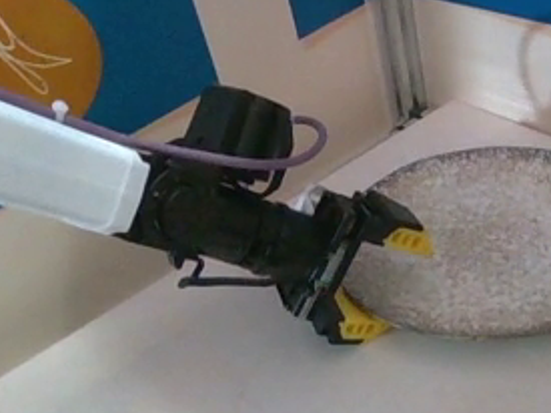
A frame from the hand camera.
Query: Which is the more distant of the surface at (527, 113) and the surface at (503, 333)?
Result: surface at (527, 113)
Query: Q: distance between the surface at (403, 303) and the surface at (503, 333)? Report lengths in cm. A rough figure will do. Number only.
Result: 9
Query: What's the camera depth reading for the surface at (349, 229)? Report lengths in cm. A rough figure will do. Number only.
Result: 60
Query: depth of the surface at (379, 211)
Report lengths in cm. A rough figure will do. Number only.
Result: 60
